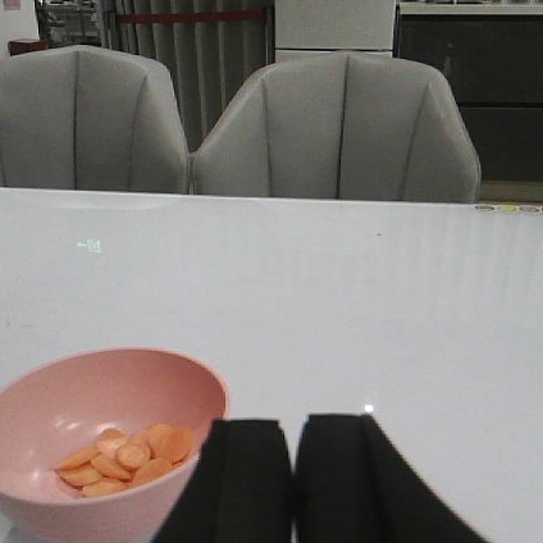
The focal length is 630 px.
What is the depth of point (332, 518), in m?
0.090
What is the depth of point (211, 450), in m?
0.104
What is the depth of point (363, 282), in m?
0.631
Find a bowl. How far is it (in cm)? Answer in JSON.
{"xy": [53, 413], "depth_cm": 37.1}
